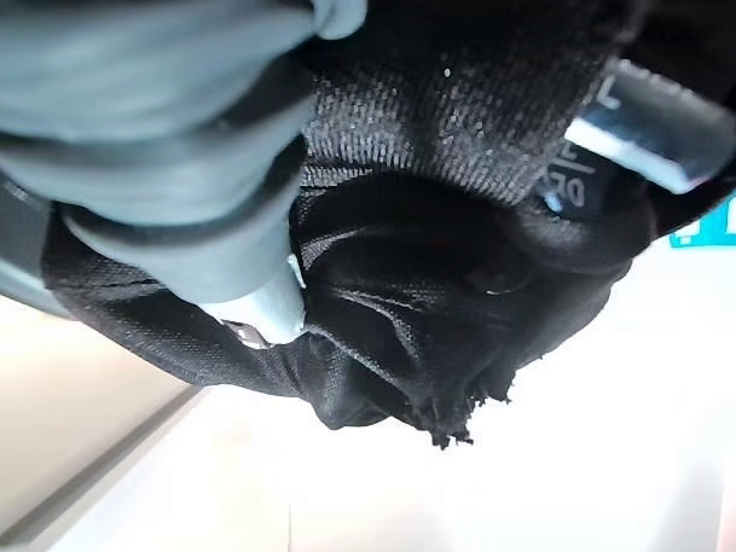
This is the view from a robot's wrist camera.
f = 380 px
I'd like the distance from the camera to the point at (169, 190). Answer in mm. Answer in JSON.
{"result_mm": 69}
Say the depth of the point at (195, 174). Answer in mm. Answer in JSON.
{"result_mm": 68}
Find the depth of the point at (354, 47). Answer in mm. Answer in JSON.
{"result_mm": 85}
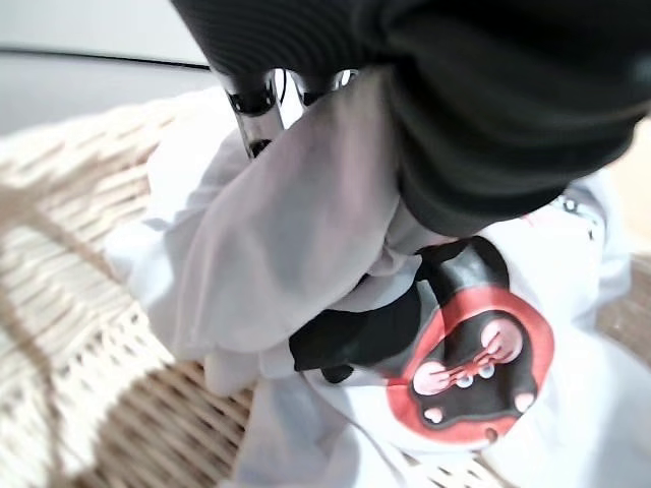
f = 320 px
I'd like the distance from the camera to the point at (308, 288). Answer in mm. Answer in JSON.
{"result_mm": 92}
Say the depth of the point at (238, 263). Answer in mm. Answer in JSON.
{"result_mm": 92}
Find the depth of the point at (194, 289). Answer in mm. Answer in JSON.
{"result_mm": 101}
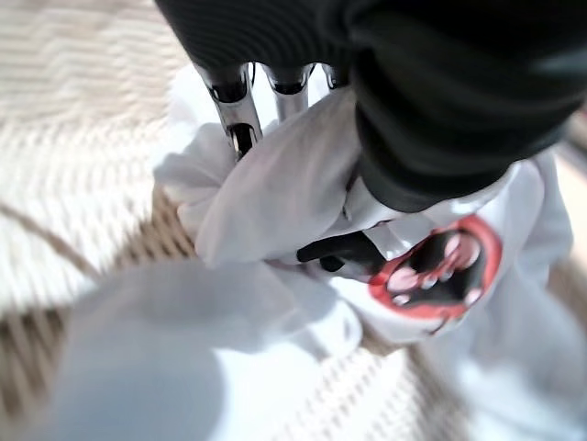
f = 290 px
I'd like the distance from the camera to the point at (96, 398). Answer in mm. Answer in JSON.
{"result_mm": 89}
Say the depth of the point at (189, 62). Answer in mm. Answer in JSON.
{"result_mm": 165}
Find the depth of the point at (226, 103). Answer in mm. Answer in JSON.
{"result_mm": 103}
